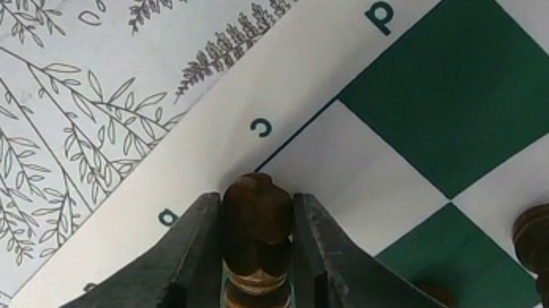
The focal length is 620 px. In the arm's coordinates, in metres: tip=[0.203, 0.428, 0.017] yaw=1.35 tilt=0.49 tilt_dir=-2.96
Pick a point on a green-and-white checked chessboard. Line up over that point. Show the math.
Green-and-white checked chessboard: pixel (537, 90)
Spot straight below the gripper: (253, 210)
Gap right in the image ≈ 0.059 m
Gap up in the image ≈ 0.033 m
Image right, in the arm's axes = (cos(yaw), sin(yaw)) = (cos(1.35), sin(1.35)) = (0.219, 0.976)
Image up, in the arm's axes = (-sin(yaw), cos(yaw)) = (-0.976, 0.219)
Move = gap right × image right + gap up × image up = 0.059 × (0.219, 0.976) + 0.033 × (-0.976, 0.219) = (-0.019, 0.065) m
Goal = tip + move = (0.203, 0.428) + (-0.019, 0.065) = (0.184, 0.493) m
Distance to move = √((-0.019)² + 0.065²) = 0.068 m
Already lined up (within 0.02 m)? 0.068 ≥ 0.02, so no
